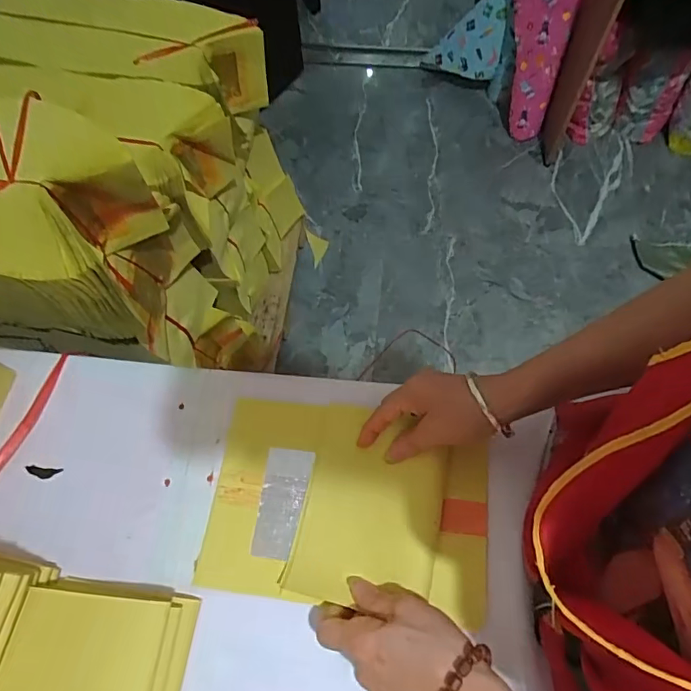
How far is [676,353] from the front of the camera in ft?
0.856

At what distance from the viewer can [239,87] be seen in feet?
3.290

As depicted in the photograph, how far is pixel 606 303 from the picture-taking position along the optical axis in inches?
60.17

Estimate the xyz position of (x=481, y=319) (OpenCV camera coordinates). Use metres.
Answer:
(0.422, -0.081, 1.522)

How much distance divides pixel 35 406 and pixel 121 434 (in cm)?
8.1

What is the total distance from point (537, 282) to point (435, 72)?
3.247ft

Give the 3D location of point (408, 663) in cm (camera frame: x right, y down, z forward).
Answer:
(3.9, 19.7, 30.3)

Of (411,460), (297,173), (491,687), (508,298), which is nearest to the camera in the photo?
(491,687)

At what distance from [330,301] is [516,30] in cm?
112.9

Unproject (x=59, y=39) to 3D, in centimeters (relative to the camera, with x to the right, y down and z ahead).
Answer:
(-50.8, -54.2, 86.8)

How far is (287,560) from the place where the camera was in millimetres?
394

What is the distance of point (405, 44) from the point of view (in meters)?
2.046

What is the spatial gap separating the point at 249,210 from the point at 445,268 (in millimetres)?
680

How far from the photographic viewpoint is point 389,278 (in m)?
1.598

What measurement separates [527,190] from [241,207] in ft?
3.753

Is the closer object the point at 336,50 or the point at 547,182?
the point at 547,182

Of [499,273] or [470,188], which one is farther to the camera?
[470,188]

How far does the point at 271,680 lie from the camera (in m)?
0.371

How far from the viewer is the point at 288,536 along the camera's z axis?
40.4cm

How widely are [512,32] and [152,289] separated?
159.2cm

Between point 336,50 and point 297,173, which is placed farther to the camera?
point 336,50

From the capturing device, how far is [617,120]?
71.39 inches

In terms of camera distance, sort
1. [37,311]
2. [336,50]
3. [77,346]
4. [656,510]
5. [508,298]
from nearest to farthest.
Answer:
[656,510] → [37,311] → [77,346] → [508,298] → [336,50]
